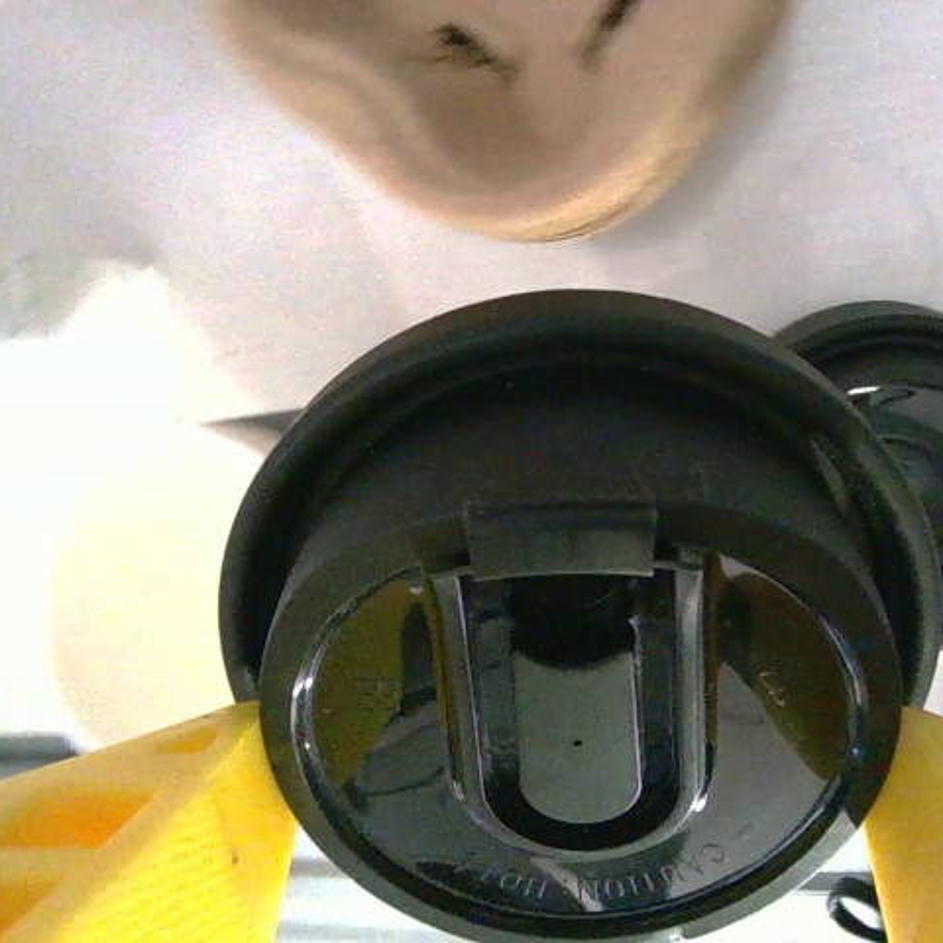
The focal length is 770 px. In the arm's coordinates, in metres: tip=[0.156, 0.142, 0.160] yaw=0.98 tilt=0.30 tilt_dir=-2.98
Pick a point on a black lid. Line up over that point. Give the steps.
Black lid: at (578, 592)
Going straight down, the gripper lands at: (584, 747)
Offset right in the image: about 0.002 m
Offset up in the image: about 0.024 m
Image right, in the arm's axes = (cos(yaw), sin(yaw)) = (cos(0.98), sin(0.98)) = (0.557, 0.830)
Image up, in the arm's axes = (-sin(yaw), cos(yaw)) = (-0.830, 0.557)
Move = offset right * image right + offset up * image up = 0.002 * (0.557, 0.830) + 0.024 * (-0.830, 0.557) = (-0.019, 0.015) m
New position = tip + move = (0.156, 0.142) + (-0.019, 0.015) = (0.137, 0.157) m
Length of the move = sqrt((-0.019)^2 + 0.015^2) = 0.024 m
Lined up to begin with (within 0.02 m)? 0.024 >= 0.02, so no
